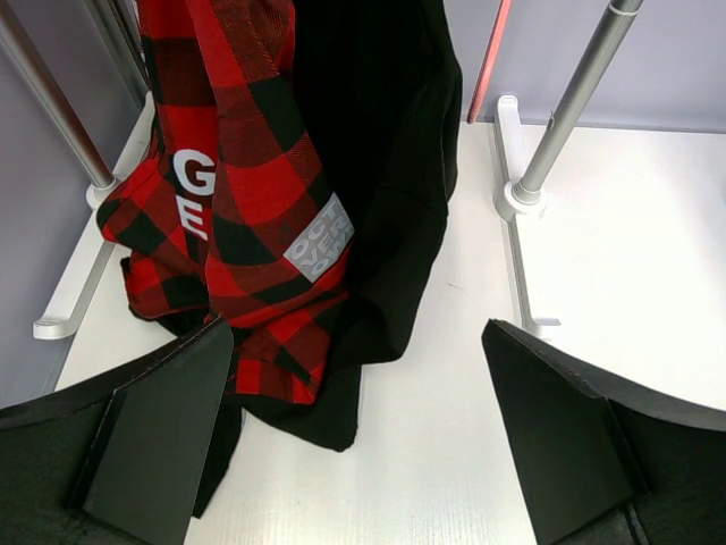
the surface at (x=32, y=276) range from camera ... 45 cm
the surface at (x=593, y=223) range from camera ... 56 cm
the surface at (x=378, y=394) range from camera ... 44 cm
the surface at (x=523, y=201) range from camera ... 53 cm
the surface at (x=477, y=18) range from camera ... 54 cm
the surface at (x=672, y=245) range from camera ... 54 cm
